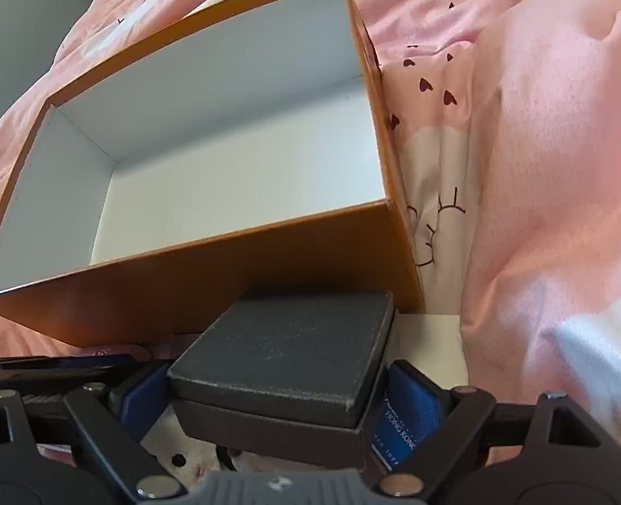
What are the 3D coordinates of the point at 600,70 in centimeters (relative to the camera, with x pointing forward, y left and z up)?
(14.7, -14.0, 8.7)

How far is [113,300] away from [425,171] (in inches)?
8.26

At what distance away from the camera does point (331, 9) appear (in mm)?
273

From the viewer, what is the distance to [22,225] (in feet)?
0.94

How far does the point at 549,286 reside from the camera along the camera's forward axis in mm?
139

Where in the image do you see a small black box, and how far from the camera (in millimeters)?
[288, 355], 122 millimeters

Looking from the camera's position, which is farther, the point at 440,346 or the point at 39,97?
the point at 39,97

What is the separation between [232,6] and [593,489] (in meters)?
0.33

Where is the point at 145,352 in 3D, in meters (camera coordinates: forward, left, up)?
(0.266, 0.115, -0.070)

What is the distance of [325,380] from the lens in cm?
11.0

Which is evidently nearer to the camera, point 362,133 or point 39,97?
point 362,133

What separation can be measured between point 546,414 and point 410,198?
8.02 inches

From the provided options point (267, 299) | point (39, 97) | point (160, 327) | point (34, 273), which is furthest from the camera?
point (39, 97)

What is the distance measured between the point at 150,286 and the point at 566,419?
0.613ft

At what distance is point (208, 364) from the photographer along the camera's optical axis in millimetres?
121

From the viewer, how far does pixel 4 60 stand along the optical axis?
3.917 ft

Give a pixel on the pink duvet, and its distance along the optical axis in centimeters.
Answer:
(563, 173), 16.2 centimeters

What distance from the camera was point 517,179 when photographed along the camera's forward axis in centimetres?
17.1

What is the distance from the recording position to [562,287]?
134 mm
